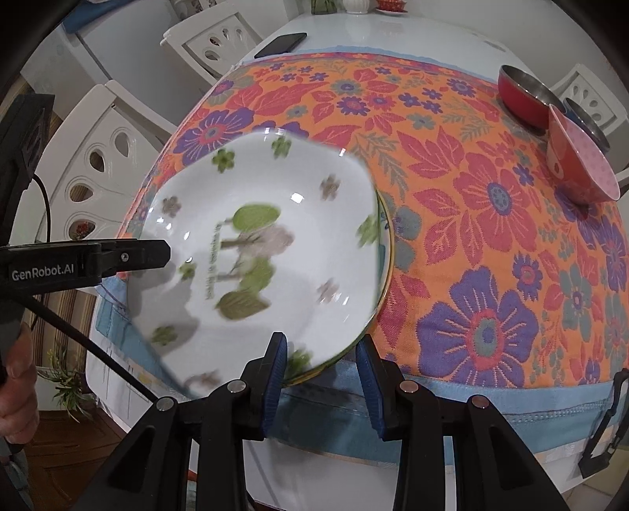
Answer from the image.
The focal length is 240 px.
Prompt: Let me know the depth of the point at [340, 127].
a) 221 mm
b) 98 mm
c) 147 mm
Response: a)

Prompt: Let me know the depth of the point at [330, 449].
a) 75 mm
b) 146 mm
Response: b)

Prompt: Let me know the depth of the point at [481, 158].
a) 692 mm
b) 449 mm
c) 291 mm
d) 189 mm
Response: d)

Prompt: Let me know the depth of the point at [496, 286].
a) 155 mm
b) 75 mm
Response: a)

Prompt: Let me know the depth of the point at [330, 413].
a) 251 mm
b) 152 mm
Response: b)

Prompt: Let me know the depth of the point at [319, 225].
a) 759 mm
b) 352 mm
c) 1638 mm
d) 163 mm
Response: d)

